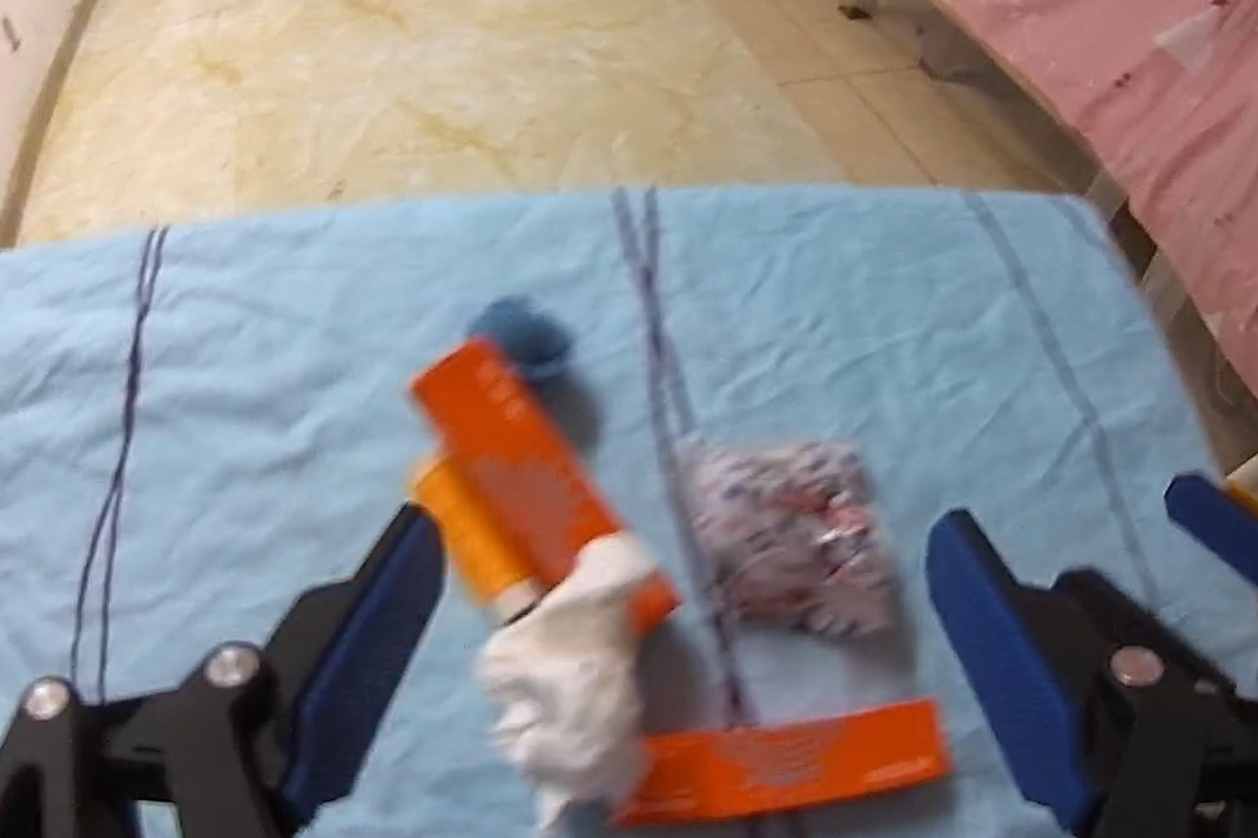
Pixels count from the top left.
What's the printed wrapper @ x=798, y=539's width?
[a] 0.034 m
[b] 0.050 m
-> [b] 0.050 m
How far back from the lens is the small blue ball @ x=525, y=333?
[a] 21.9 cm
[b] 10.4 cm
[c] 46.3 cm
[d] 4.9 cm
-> [a] 21.9 cm
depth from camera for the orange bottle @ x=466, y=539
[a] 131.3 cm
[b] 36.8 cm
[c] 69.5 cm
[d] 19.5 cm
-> [d] 19.5 cm
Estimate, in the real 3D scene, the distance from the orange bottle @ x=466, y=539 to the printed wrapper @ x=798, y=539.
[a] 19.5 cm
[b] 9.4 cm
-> [b] 9.4 cm
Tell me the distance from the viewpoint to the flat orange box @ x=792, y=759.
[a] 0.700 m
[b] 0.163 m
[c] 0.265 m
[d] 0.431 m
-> [b] 0.163 m
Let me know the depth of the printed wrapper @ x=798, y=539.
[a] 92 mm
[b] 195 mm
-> [b] 195 mm
